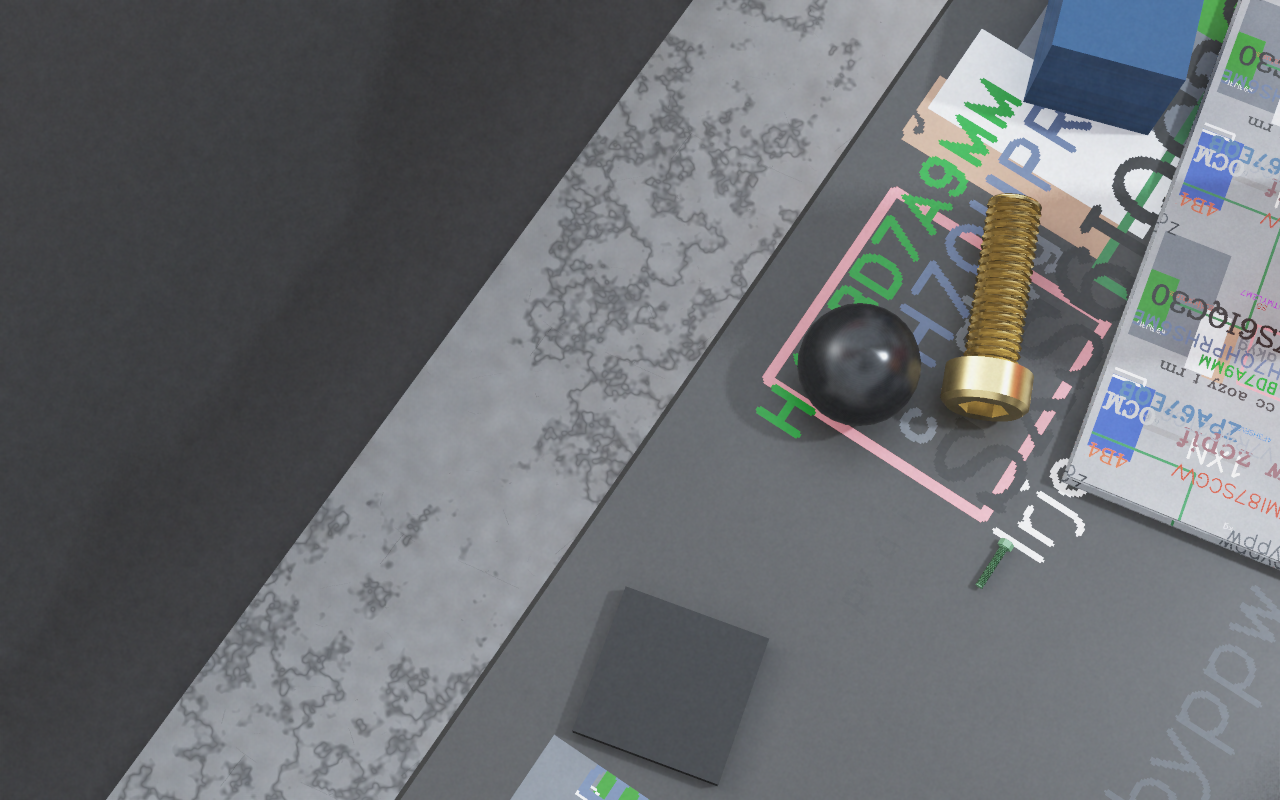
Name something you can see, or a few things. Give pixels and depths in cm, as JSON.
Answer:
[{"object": "tile", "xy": [671, 686], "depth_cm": 64.5}]

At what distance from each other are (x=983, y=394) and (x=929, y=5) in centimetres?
99.9

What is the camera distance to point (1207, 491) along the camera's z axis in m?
0.664

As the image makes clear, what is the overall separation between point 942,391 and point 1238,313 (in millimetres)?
114

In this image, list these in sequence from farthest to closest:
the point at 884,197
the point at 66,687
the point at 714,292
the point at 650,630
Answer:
the point at 714,292 → the point at 66,687 → the point at 884,197 → the point at 650,630

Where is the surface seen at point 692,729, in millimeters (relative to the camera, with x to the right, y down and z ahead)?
(18, 111, 641)

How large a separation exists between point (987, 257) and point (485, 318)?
867 mm

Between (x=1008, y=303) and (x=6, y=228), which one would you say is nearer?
(x=1008, y=303)

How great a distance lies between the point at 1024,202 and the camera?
2.225 ft

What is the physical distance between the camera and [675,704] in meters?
0.644

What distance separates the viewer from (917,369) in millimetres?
652

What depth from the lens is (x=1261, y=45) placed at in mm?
710

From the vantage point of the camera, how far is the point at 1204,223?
691mm

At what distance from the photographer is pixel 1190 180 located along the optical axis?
695 mm

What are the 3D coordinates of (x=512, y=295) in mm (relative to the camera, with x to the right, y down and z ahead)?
(-101, -83, 1512)

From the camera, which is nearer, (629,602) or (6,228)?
(629,602)

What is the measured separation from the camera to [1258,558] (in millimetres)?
667

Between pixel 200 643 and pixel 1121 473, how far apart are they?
88.2cm
